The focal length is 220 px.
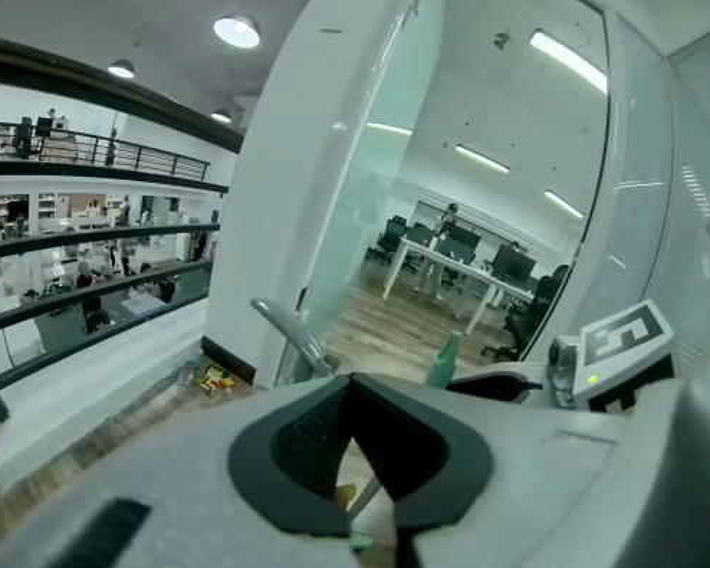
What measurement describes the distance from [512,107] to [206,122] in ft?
15.644

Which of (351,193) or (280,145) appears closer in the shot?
(280,145)

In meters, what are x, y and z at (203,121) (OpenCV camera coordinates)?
(-0.492, -0.527, 0.504)

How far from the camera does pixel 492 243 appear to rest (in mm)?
4551

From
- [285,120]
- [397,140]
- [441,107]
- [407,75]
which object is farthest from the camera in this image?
[441,107]

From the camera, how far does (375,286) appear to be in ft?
10.104

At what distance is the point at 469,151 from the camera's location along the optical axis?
3.693 m

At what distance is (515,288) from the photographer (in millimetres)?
2545

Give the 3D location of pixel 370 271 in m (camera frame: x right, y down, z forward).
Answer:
(0.274, -0.233, 3.887)

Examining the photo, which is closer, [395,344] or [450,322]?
[395,344]

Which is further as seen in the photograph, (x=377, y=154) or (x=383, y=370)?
(x=383, y=370)

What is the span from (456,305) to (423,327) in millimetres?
1406

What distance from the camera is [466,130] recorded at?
136.05 inches

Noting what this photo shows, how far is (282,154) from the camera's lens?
61.0cm

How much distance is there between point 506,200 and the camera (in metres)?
4.044

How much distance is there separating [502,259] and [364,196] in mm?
2712

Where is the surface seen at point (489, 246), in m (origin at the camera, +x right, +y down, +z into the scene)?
(3.142, -0.840, 4.591)

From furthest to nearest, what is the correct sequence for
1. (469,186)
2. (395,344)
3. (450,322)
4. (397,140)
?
(469,186) > (450,322) > (395,344) > (397,140)

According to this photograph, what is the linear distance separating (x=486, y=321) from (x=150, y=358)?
13.629 feet

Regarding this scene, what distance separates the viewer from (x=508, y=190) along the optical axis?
3.944 metres

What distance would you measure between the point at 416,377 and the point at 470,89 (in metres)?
4.605

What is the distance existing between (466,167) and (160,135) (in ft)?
23.127

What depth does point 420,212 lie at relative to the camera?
4714 mm
